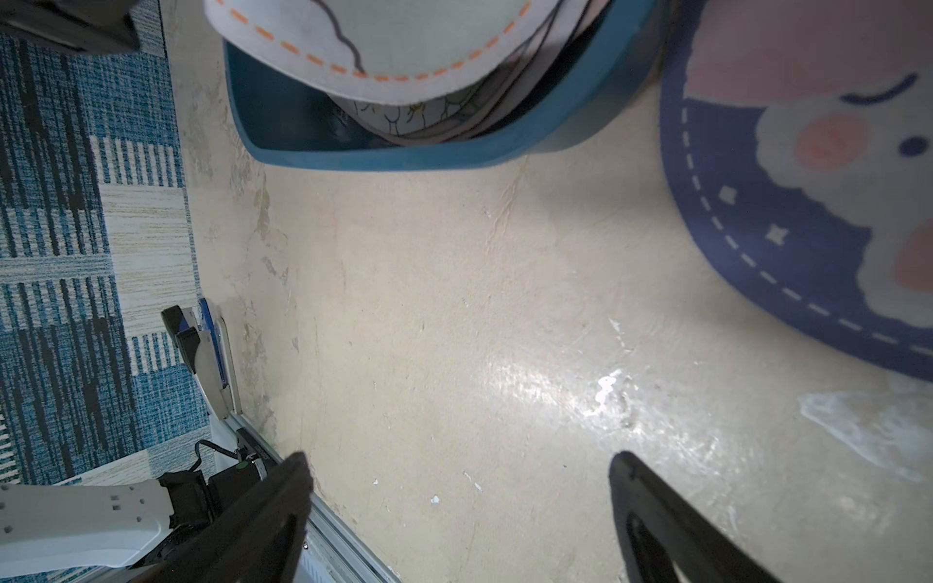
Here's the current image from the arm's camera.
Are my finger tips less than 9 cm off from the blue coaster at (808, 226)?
no
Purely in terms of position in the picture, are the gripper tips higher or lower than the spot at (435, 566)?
higher
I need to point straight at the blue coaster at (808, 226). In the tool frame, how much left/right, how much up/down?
right 11.4 cm, up 5.7 cm
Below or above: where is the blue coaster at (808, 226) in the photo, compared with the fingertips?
above
